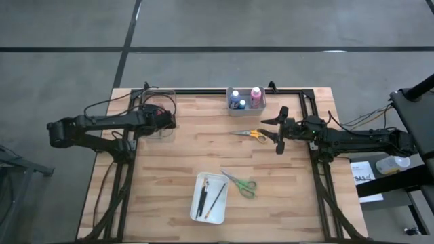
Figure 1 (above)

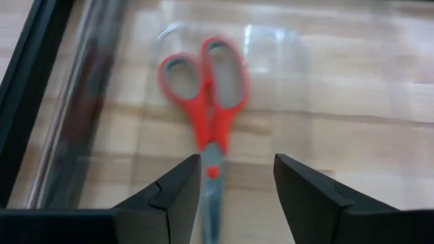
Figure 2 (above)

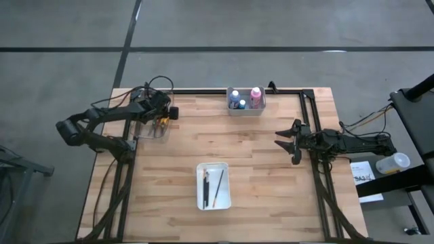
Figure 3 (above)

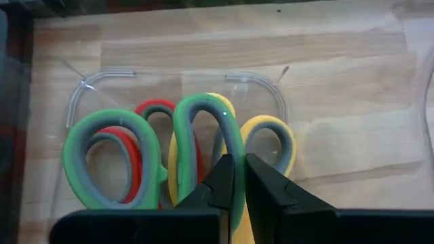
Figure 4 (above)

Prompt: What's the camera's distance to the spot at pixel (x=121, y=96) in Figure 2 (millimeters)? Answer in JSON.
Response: {"value_mm": 190}

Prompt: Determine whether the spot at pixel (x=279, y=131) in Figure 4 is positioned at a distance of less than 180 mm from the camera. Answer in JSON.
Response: {"value": true}

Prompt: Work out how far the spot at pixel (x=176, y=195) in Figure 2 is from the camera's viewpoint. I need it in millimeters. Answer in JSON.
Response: {"value_mm": 65}

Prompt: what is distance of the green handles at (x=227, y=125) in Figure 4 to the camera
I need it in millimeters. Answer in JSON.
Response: {"value_mm": 102}

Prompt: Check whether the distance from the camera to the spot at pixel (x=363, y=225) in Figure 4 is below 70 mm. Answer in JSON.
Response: {"value": true}

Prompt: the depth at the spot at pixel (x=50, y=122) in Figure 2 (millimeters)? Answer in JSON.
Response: {"value_mm": 179}

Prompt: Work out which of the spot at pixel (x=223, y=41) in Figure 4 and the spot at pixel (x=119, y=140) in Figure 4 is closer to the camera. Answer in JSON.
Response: {"value": "spot at pixel (x=119, y=140) in Figure 4"}

